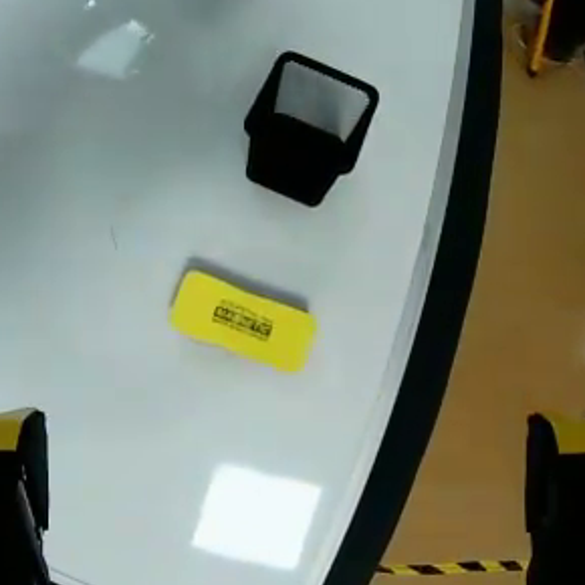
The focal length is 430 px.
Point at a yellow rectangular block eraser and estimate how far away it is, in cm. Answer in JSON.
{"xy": [269, 331], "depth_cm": 31.8}
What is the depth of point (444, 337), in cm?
36.7
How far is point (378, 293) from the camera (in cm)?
36.5
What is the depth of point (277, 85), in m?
0.308
